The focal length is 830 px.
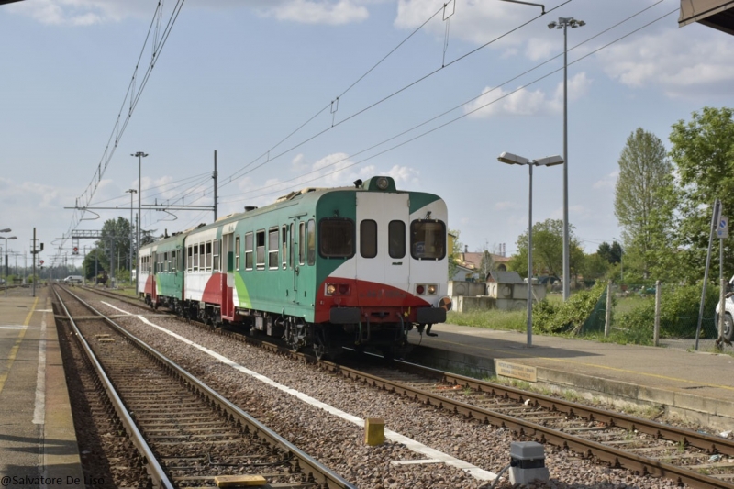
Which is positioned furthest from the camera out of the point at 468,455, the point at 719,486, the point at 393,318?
the point at 393,318

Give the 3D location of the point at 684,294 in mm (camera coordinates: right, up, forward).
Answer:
(7501, -1169, 19531)

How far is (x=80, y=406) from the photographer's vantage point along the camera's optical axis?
1122cm

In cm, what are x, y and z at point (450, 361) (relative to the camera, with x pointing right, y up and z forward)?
(157, -222, 1566)

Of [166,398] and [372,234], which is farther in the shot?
[372,234]

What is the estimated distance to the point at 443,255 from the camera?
15.7 meters

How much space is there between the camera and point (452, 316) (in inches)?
1064

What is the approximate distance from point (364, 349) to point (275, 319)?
205cm

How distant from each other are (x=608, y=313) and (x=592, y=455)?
11.2 meters

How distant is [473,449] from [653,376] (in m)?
4.50

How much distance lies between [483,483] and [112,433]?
15.2 feet

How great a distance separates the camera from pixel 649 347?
16844 millimetres

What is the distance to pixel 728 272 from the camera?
25.9 m

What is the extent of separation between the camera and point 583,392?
37.9ft

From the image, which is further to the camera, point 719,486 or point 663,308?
point 663,308

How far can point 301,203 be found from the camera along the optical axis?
50.8 ft

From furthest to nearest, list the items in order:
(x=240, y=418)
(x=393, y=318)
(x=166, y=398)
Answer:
1. (x=393, y=318)
2. (x=166, y=398)
3. (x=240, y=418)

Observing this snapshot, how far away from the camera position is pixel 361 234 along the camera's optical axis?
15.0 meters

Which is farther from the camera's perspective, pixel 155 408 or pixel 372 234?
pixel 372 234

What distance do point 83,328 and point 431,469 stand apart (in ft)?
70.6

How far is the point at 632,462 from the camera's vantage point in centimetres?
757

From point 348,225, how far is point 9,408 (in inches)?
265

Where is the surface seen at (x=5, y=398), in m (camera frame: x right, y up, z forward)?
(-4.66, -1.98, 10.66)
